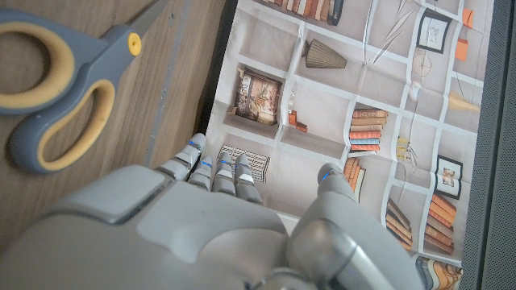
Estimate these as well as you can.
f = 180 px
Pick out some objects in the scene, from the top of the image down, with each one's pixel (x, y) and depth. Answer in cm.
gray yellow scissors: [81, 64]; 11.1 cm
bookshelf print sheet: [395, 87]; 54.1 cm

